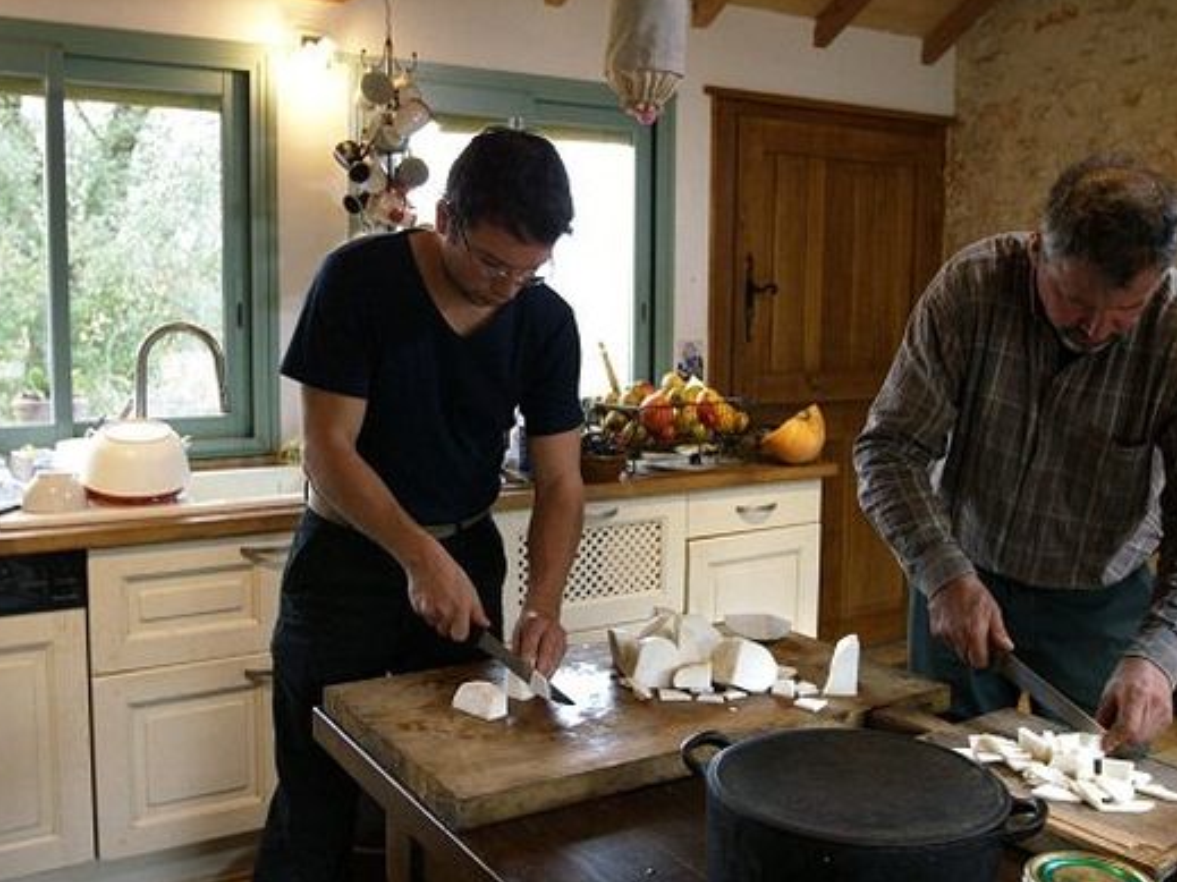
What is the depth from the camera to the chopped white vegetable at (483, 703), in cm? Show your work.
Edge pixels: (451, 700), (507, 700)
True span across the view ≈ 6.6 cm
Apparent span = 507 - 451 = 56 px
Focal length ≈ 1260 px
Distance = focal length × true span / apparent span = 1260 × 6.6 / 56 = 148.5 cm
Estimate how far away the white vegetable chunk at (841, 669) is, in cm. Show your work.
Edge pixels: (849, 633), (844, 697)
True span across the view ≈ 8.1 cm
Apparent span = √((849 - 844)² + (697 - 633)²) = 64 px
Distance = focal length × true span / apparent span = 1260 × 8.1 / 64 = 159.5 cm
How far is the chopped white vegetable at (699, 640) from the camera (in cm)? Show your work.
Edge pixels: (698, 615), (698, 662)
True span across the view ≈ 6.0 cm
Apparent span = 662 - 615 = 47 px
Distance = focal length × true span / apparent span = 1260 × 6.0 / 47 = 160.9 cm
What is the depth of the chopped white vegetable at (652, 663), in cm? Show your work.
Edge pixels: (655, 635), (655, 689)
True span across the view ≈ 6.7 cm
Apparent span = 689 - 635 = 54 px
Distance = focal length × true span / apparent span = 1260 × 6.7 / 54 = 156.3 cm
